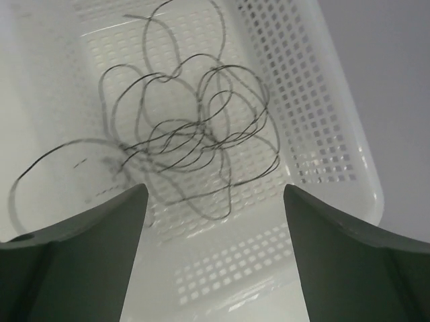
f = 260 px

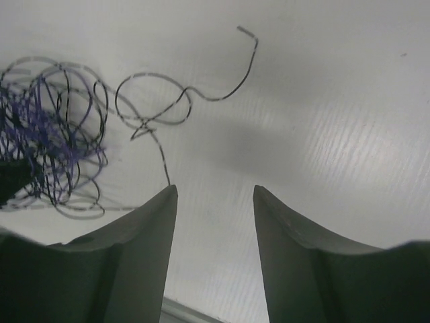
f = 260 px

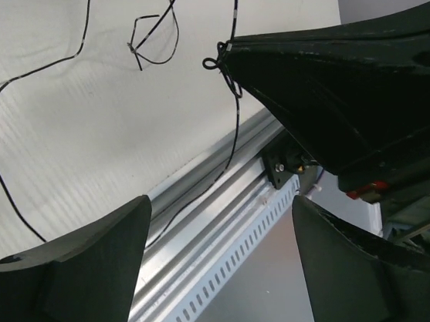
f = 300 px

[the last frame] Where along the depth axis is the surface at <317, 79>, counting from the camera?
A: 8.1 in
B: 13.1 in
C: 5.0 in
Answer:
C
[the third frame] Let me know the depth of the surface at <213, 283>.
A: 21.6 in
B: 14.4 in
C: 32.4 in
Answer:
B
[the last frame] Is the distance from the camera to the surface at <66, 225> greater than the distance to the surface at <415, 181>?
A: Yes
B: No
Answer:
A
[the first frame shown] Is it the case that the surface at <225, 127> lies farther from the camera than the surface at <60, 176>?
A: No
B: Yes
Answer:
B
